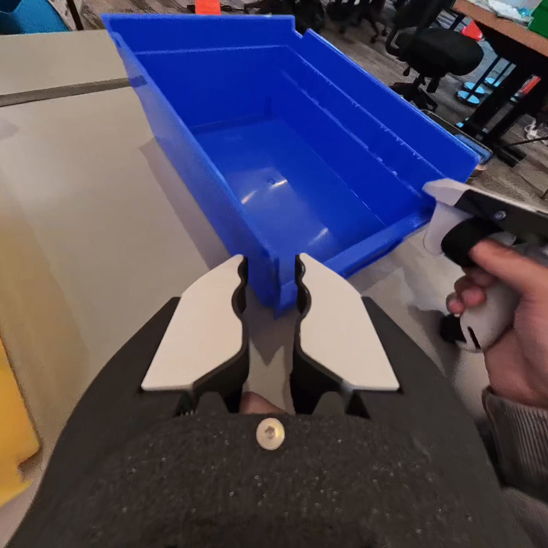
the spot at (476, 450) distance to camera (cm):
5.0
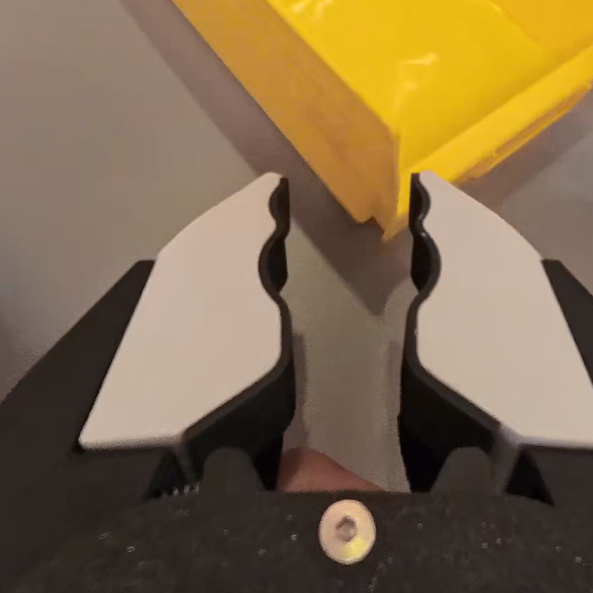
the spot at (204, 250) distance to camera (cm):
9.9
